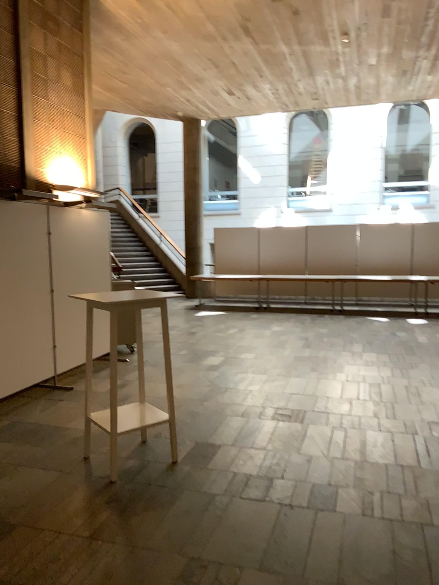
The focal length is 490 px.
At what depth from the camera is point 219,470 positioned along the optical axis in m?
3.27

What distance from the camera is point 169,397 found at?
3.41m

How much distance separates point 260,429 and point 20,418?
6.89 ft

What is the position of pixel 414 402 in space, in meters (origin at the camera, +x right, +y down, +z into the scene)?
(1.81, 1.08, 4.53)

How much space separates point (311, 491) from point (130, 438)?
145 centimetres

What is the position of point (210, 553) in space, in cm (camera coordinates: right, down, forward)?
(-4, 132, 240)

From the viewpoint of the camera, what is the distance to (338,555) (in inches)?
93.7

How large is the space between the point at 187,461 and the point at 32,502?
1.03 meters

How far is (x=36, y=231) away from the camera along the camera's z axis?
4.85m

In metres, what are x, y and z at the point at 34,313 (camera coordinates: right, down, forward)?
(-1.83, 0.27, 4.85)

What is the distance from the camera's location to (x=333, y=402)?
458 centimetres

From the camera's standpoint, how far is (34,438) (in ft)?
12.5

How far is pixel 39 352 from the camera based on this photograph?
4.94m

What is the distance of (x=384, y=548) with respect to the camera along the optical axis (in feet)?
7.99

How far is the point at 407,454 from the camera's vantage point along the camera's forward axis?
350 centimetres

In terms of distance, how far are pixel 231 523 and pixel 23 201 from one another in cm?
348

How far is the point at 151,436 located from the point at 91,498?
2.97ft
